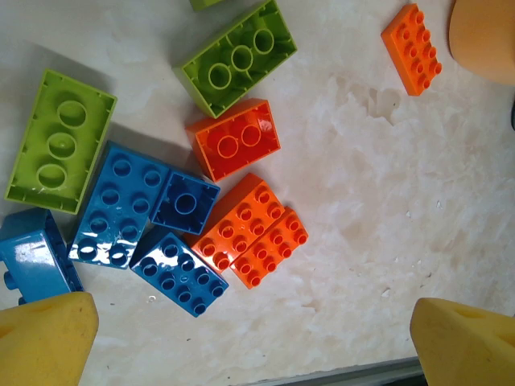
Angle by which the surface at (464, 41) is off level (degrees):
78
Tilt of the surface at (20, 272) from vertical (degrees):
88
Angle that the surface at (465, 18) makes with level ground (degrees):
79
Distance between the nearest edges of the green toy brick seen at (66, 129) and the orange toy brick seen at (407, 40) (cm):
19.3
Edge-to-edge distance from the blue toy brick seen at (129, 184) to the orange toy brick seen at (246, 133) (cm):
1.7
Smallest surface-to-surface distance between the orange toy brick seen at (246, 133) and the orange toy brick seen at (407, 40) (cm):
11.7
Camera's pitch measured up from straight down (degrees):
35
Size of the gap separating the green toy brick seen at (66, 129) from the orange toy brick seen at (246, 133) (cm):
3.9
